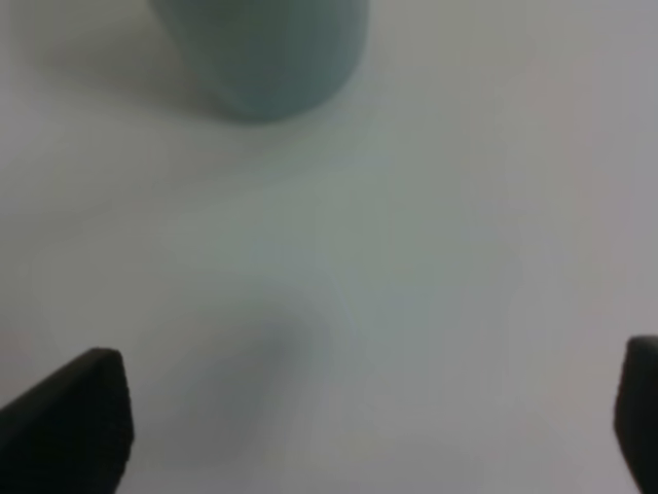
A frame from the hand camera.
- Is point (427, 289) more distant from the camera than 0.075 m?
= Yes
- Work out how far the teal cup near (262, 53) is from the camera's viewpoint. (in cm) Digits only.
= 14.3
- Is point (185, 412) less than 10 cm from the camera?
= No
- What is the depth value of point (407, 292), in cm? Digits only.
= 17.6
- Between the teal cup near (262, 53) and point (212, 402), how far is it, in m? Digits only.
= 0.092
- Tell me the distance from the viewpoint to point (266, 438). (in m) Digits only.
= 0.167
